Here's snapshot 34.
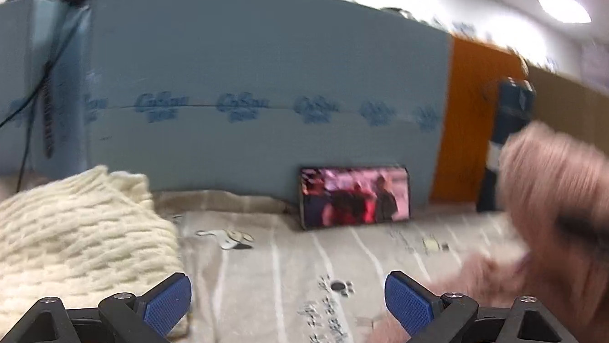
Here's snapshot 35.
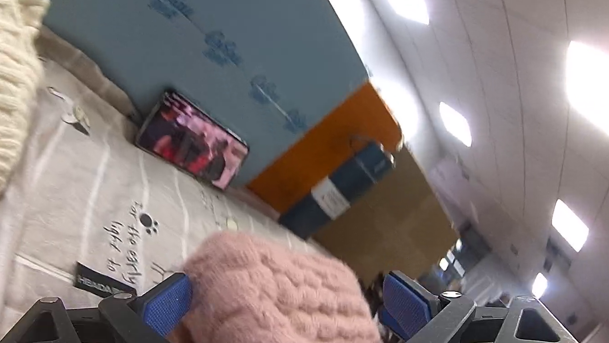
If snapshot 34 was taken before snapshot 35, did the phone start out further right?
Yes
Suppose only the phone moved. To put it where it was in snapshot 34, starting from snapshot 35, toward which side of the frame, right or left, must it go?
Right
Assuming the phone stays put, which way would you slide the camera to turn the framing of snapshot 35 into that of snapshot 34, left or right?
Left
